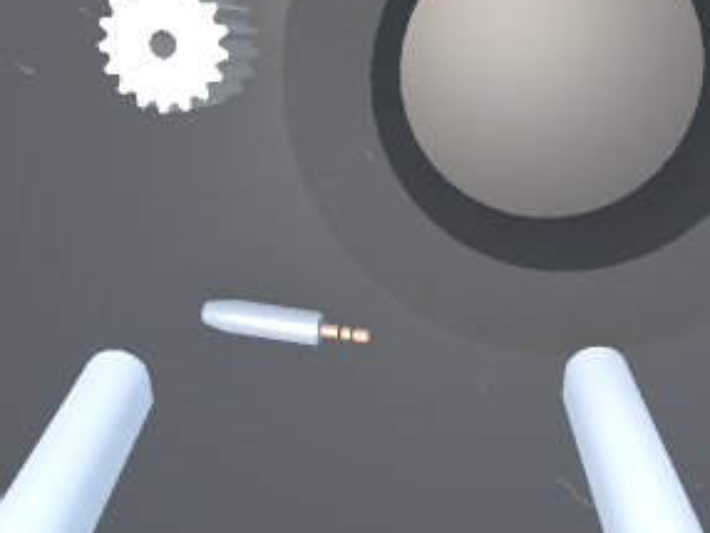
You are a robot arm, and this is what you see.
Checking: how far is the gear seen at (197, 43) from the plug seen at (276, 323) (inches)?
3.1 inches
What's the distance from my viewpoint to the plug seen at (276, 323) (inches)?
8.1 inches
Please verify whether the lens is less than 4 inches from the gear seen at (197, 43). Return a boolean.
false
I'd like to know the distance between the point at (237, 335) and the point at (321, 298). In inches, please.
1.1 inches
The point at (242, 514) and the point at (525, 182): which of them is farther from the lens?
the point at (242, 514)
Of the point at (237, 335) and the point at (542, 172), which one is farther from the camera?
the point at (237, 335)
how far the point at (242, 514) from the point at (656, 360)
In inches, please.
5.2 inches
